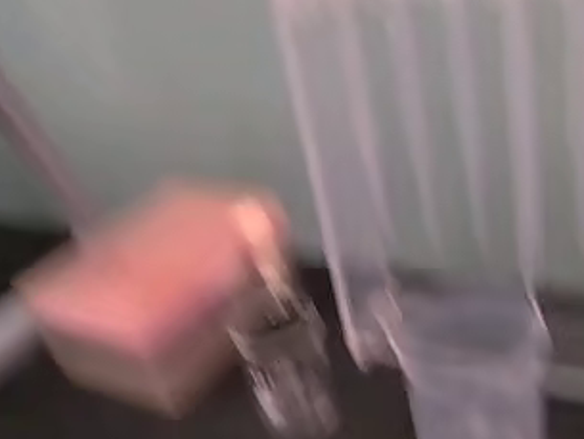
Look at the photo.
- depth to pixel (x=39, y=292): 39 cm
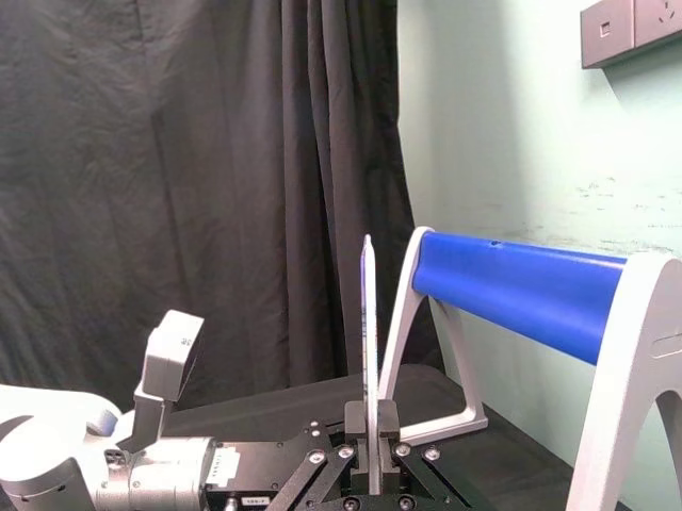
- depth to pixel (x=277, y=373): 113 cm
